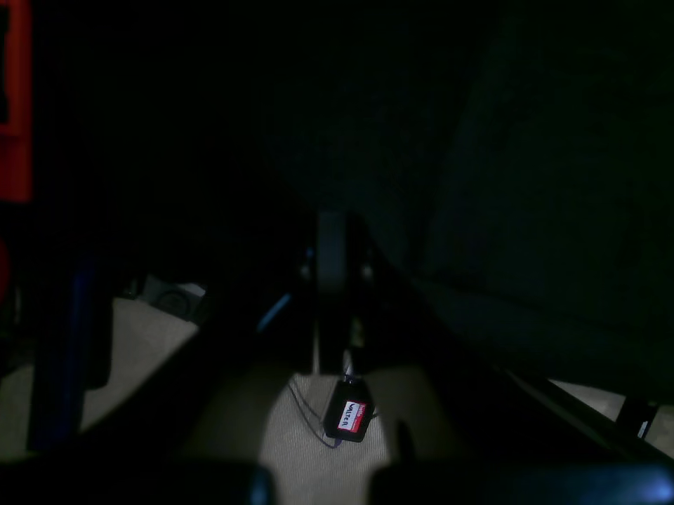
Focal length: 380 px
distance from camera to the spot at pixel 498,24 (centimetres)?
It's 13.2 cm away.
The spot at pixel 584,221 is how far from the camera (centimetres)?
That's 15.4 cm.
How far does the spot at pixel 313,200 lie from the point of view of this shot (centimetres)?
Close to 12.7 cm.
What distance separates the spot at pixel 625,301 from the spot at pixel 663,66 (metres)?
It comes to 0.095 m.
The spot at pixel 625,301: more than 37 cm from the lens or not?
No.
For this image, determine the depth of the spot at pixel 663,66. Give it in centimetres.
Close to 14.9 cm.
